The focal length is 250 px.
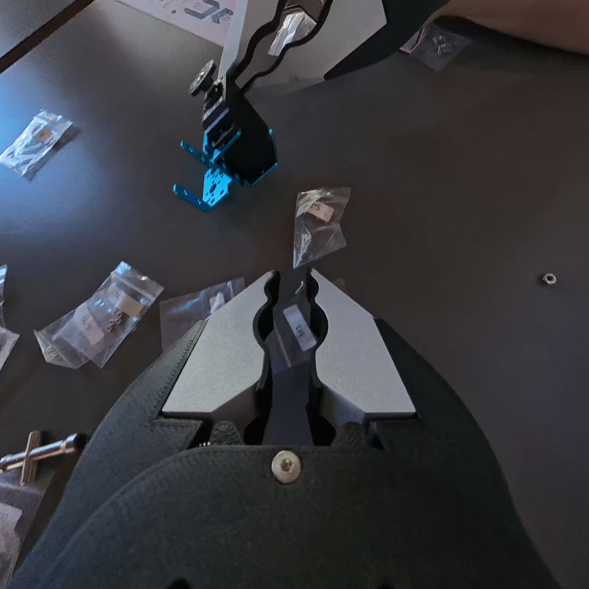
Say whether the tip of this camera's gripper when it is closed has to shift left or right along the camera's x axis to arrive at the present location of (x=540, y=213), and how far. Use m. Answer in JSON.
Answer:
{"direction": "right", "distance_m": 0.168}

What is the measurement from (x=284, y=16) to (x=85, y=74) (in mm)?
202

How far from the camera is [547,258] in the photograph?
15.9 cm

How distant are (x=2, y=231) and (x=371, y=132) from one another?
303 mm

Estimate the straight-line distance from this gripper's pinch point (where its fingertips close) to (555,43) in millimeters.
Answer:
289

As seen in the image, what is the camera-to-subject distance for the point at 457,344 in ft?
0.491

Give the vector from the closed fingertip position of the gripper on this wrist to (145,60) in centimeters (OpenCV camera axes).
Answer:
(-14.4, -21.2, 8.6)

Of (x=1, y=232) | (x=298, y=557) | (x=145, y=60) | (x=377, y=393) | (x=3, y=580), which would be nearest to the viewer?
(x=298, y=557)

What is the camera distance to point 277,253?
0.573 ft

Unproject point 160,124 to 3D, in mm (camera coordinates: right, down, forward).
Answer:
(-117, -148, 215)

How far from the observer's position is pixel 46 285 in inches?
7.06

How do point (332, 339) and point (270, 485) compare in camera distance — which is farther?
point (332, 339)

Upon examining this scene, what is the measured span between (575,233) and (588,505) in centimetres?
15.5

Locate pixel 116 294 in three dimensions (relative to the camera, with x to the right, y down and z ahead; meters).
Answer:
(-0.123, 0.000, 0.171)

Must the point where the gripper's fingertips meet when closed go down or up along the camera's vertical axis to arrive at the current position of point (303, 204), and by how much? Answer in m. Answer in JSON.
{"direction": "up", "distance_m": 0.050}

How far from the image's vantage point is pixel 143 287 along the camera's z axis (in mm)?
173

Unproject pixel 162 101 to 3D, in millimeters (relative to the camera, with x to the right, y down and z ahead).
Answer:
(-119, -174, 222)

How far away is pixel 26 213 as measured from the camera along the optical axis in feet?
0.651

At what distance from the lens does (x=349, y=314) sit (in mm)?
97

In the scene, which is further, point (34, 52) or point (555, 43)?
point (34, 52)

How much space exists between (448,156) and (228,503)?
237mm

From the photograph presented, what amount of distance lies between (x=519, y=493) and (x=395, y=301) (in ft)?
0.377

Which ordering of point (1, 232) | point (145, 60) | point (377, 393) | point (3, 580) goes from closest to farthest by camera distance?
point (377, 393) < point (3, 580) < point (1, 232) < point (145, 60)

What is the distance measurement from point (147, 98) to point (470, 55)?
284 mm

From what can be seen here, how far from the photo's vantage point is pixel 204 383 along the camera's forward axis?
71mm

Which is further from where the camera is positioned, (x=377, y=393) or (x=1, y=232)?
(x=1, y=232)

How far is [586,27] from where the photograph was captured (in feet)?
0.610
